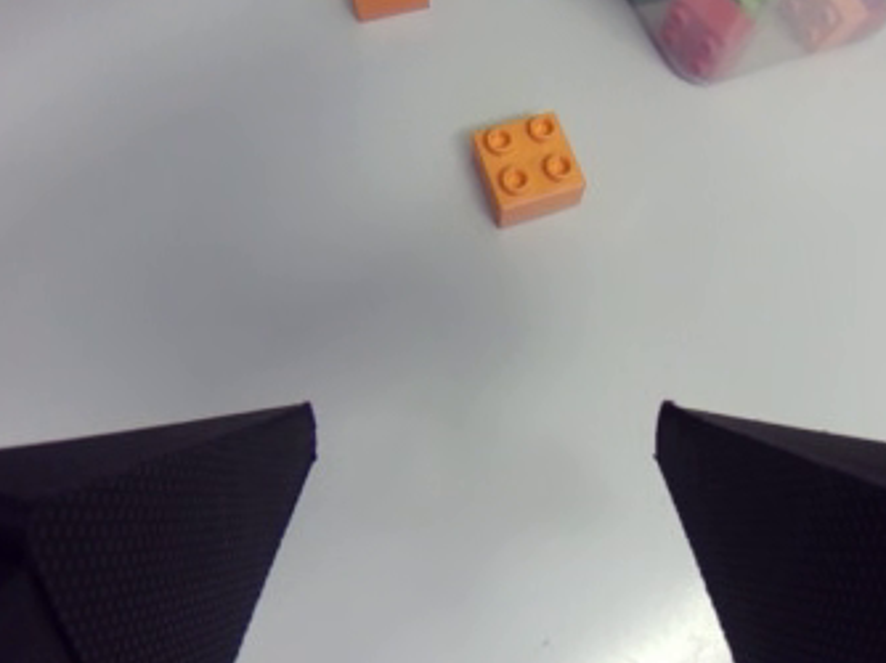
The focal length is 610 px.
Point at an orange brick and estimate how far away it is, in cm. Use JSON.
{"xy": [526, 160], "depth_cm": 20.7}
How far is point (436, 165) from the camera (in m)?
0.227
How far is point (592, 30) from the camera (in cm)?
24.9
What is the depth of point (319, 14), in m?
0.248
